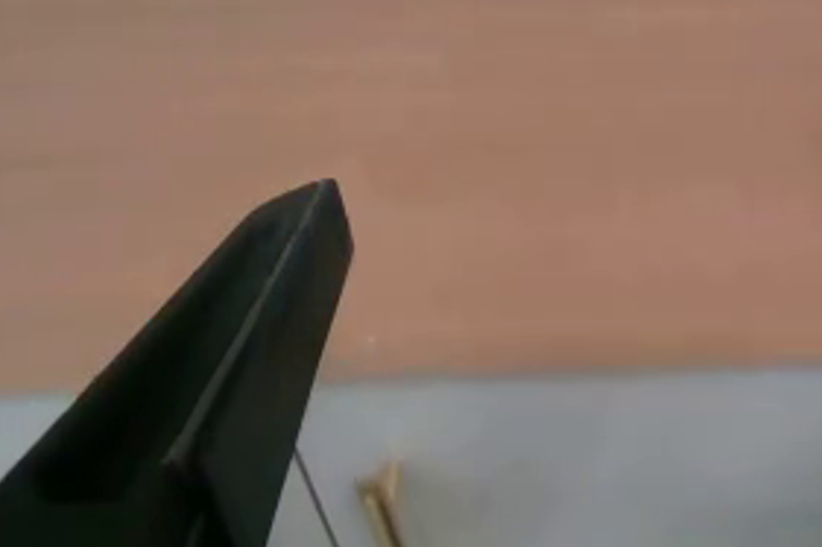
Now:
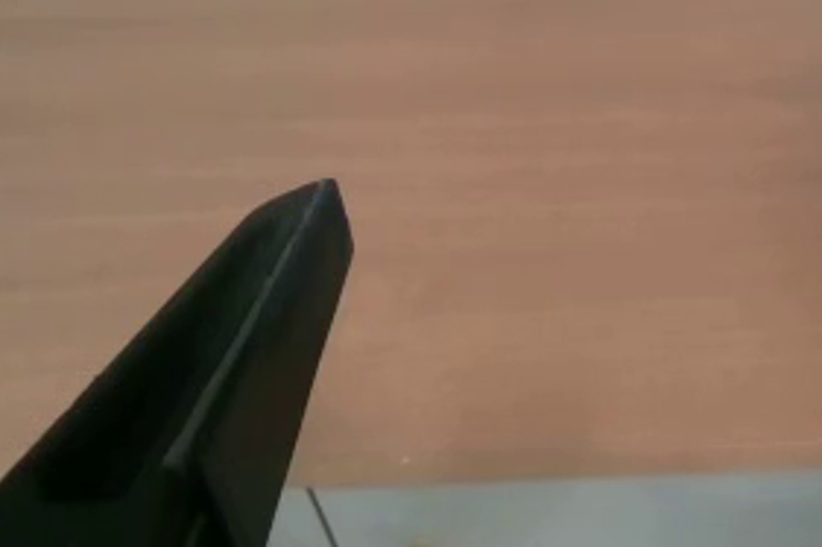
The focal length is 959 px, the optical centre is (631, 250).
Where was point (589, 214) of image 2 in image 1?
[585, 107]
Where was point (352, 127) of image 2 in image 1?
[329, 26]
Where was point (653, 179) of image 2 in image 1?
[655, 74]
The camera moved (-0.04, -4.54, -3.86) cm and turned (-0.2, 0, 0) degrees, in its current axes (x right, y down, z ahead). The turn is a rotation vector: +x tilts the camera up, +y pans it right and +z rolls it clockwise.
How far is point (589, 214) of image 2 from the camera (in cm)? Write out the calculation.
Match in image 1: (585, 107)
Lens distortion: small
Without the rotation = (585, 107) rotated by (0.2, 0, 0) degrees = (585, 104)
Disparity in y = 104 - 214 = -110 px
Pixels from centre = 104 - 250 = -146 px
Depth = (focal length * move down - pixels from centre * move ahead) / disparity = (959 * (-4.54) - (-146) * (-3.86)) / (-110) = (-4353.86 - 563.56) / (-110) = -4917.42 / (-110) = 44.7 cm
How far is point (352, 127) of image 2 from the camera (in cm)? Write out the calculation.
Match in image 1: (329, 26)
Lens distortion: small
Without the rotation = (329, 26) rotated by (0.2, 0, 0) degrees = (329, 22)
Disparity in y = 22 - 127 = -105 px
Pixels from centre = 22 - 250 = -228 px
Depth = (focal length * move down - pixels from centre * move ahead) / disparity = (959 * (-4.54) - (-228) * (-3.86)) / (-105) = (-4353.86 - 880.08) / (-105) = -5233.94 / (-105) = 49.8 cm
